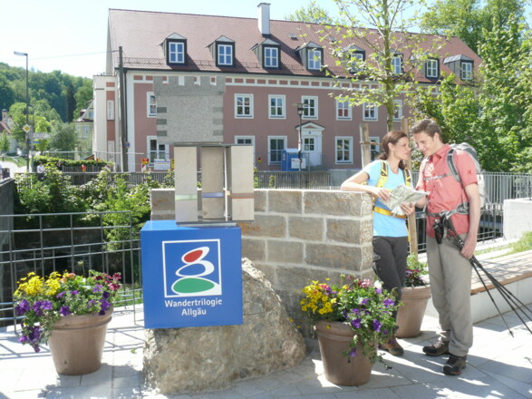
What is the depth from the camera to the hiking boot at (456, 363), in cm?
377.6
